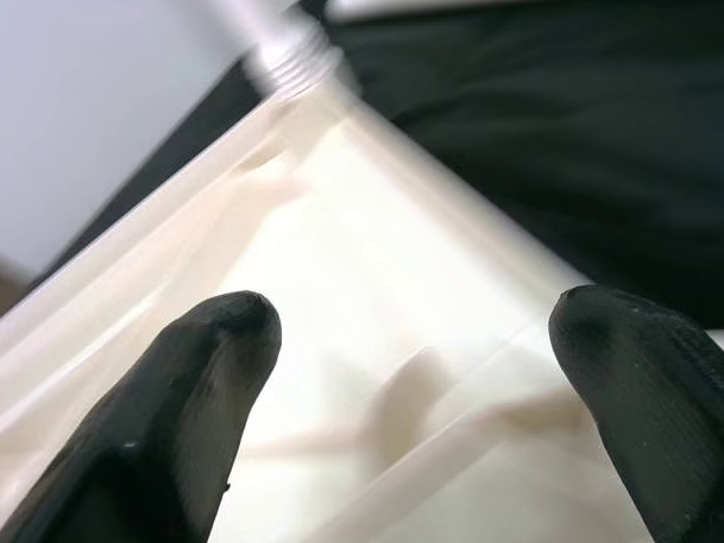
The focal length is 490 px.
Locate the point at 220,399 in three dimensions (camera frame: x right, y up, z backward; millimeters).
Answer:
(-22, -20, -75)

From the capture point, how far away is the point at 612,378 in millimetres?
81

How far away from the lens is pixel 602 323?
0.08 meters

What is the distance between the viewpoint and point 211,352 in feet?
0.24

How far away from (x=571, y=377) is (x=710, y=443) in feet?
0.13

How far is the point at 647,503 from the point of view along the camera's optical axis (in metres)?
0.07

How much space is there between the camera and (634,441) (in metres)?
0.08

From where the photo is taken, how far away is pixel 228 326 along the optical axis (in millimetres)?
81

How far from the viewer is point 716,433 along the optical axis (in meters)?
0.06

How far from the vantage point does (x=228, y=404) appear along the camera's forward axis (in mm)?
80

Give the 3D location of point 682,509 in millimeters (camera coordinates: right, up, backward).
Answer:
(45, -33, -66)

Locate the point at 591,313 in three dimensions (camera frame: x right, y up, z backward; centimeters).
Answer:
(4.2, -0.8, -8.7)

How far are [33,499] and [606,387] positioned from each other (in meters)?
0.09

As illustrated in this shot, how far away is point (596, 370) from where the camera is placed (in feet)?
0.29
